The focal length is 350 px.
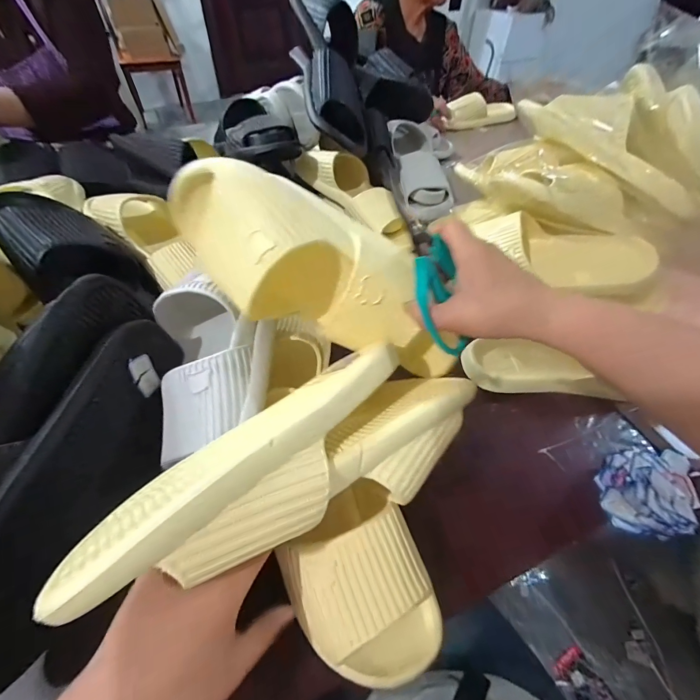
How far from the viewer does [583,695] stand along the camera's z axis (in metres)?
0.782

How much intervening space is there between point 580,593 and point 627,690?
185mm

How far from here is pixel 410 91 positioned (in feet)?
2.154

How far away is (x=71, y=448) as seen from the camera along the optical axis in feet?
0.871

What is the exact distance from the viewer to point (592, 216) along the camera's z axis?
42.9 cm

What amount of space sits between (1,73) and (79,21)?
194 mm

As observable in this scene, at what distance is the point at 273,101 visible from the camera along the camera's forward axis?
2.013 feet

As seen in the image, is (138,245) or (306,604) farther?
(138,245)

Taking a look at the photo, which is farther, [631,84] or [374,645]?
[631,84]

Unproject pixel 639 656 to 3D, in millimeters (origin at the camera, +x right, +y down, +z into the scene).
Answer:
(685, 725, 826)

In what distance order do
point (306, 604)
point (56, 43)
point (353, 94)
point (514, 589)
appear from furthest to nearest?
1. point (514, 589)
2. point (56, 43)
3. point (353, 94)
4. point (306, 604)

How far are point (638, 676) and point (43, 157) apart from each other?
1624 mm

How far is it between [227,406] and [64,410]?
113mm

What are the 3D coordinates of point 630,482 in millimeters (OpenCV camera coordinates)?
(250, 119, 312)

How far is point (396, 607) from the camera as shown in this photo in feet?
0.824

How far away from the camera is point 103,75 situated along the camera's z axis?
2.632ft

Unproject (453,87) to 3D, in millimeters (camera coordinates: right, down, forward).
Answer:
(340, -857, 1140)

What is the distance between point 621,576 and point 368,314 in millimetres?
1148

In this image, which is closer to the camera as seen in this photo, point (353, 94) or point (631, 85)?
point (631, 85)

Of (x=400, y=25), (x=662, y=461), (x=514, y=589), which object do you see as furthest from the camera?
(x=400, y=25)

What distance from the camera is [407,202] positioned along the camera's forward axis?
65.4 cm

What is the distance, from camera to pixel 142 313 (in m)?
0.357

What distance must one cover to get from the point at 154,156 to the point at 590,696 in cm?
135.9
